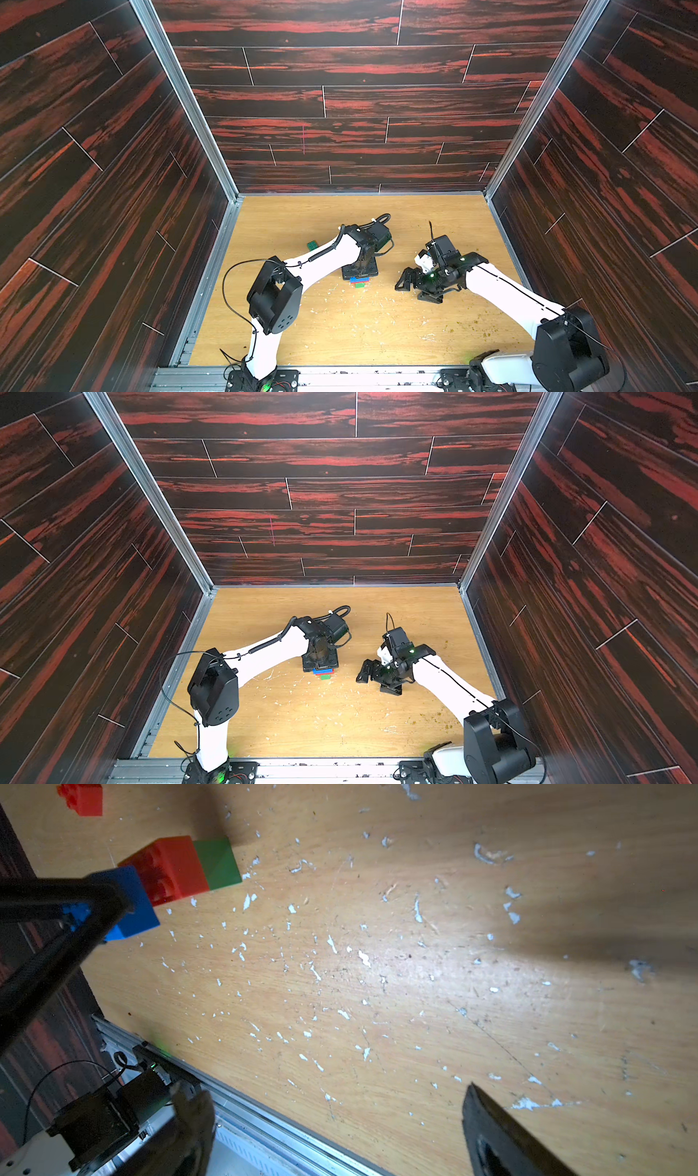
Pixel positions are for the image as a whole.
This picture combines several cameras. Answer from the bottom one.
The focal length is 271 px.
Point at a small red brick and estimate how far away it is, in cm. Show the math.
Pixel: (80, 788)
Opposite edges: (56, 789), (102, 789)
Size in pixels = 102 − 56 = 46 px
Real size ≈ 4.4 cm
Depth = focal length × real size ÷ size in pixels = 271 × 4.4 ÷ 46 = 25.9 cm
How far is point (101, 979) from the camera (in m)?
0.498
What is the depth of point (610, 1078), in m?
0.124
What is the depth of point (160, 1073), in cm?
45.8
